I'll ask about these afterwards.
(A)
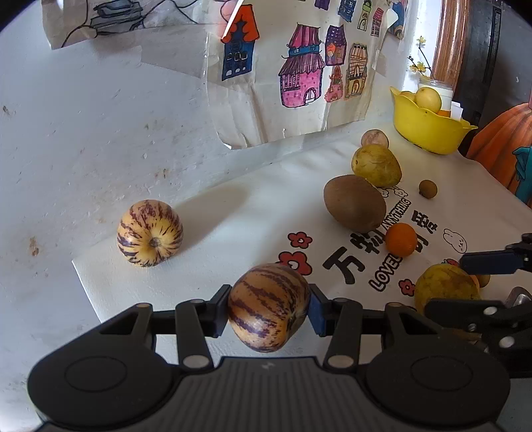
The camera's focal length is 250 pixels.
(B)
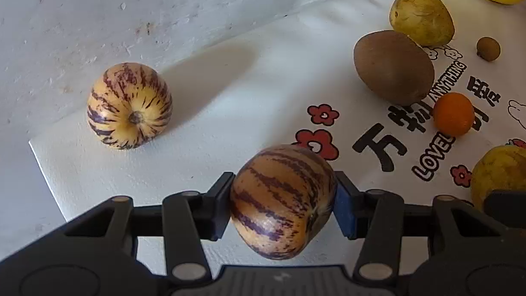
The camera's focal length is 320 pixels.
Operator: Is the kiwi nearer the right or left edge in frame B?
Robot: right
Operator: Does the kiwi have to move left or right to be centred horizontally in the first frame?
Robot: left
